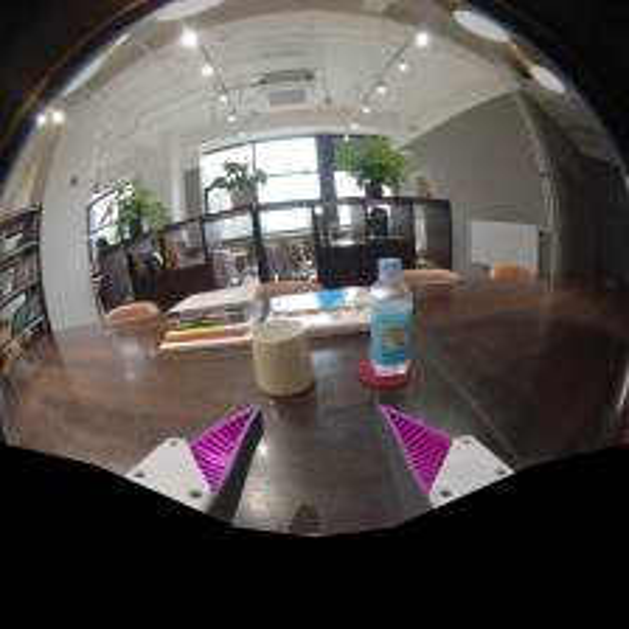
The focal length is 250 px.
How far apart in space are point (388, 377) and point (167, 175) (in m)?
6.417

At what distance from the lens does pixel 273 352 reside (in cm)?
32.2

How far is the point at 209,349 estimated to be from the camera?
1.683 feet

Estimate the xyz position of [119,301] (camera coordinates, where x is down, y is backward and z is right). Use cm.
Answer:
(-11.2, -174.9, -184.4)

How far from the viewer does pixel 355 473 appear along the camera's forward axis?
20.6cm

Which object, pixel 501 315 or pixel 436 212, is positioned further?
pixel 436 212

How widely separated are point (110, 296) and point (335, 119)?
5887 millimetres

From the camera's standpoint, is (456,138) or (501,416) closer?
(501,416)

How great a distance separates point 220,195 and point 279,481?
6.662m

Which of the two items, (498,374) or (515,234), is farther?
(515,234)

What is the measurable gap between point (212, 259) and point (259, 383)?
1.486 m

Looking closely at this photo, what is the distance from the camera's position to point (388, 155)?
152.7cm

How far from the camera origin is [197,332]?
534 millimetres

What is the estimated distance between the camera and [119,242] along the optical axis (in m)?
1.475

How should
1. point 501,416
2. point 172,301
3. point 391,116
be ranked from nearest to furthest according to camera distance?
point 501,416 < point 172,301 < point 391,116

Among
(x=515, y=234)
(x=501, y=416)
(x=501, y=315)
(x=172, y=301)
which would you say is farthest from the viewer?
(x=515, y=234)

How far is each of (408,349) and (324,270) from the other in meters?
1.338

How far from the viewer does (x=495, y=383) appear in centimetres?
28.9

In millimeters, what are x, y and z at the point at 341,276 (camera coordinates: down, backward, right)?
(-257, -1682, 179)

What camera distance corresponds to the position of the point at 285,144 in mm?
5130

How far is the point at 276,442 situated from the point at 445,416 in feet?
0.687

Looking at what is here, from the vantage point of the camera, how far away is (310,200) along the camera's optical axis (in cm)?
151.5

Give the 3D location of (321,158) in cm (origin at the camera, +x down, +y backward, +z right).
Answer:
(-391.9, -531.9, 15.7)
